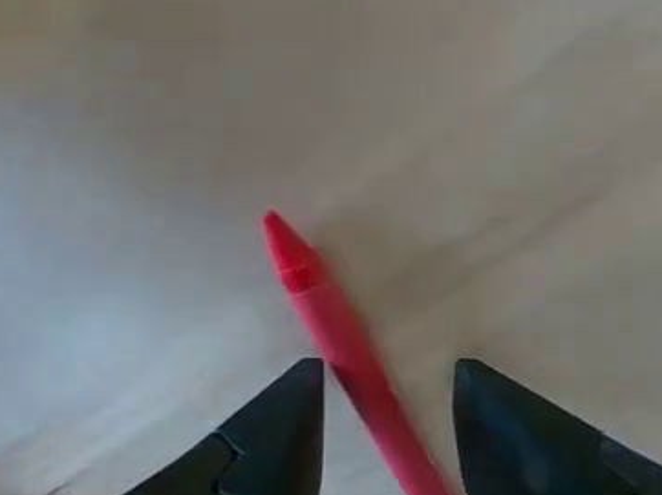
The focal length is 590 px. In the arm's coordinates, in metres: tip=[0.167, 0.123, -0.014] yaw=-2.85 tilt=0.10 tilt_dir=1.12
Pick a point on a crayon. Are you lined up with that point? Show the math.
Crayon: pixel (359, 391)
Where the gripper would land: (398, 360)
Error right in the picture ≈ -0.008 m
Error up in the picture ≈ -0.005 m
Picture right, in the arm's axes = (cos(yaw), sin(yaw)) = (cos(-2.85), sin(-2.85)) = (-0.958, -0.287)
Picture up, in the arm's axes = (-sin(yaw), cos(yaw)) = (0.287, -0.958)
Move = error right · picture right + error up · picture up = -0.008 · (-0.958, -0.287) + (-0.005) · (0.287, -0.958) = (0.006, 0.007) m
Target = tip + move = (0.167, 0.123) + (0.006, 0.007) = (0.173, 0.130) m
Length of the move = √(0.006² + 0.007²) = 0.009 m
Lined up (within 0.02 m)? 0.009 < 0.02, so yes
